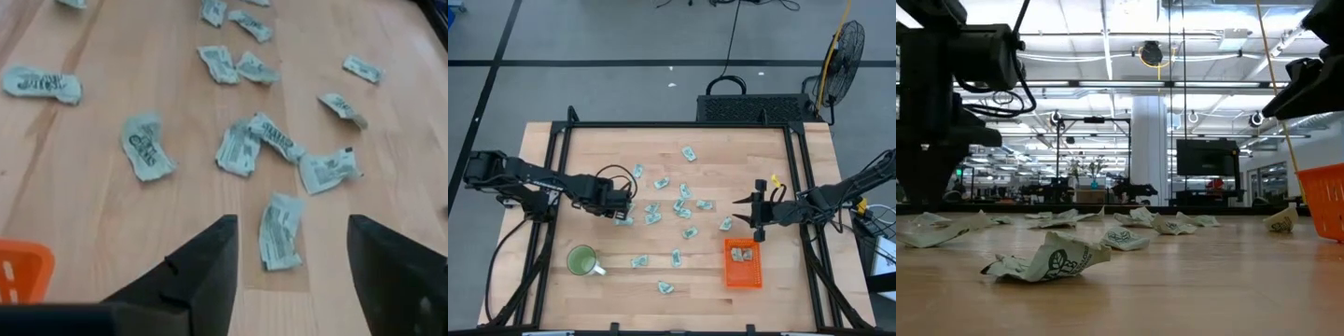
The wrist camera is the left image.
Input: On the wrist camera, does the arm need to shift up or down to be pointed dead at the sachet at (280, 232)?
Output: down
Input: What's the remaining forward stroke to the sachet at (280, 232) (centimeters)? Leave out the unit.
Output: 13.0
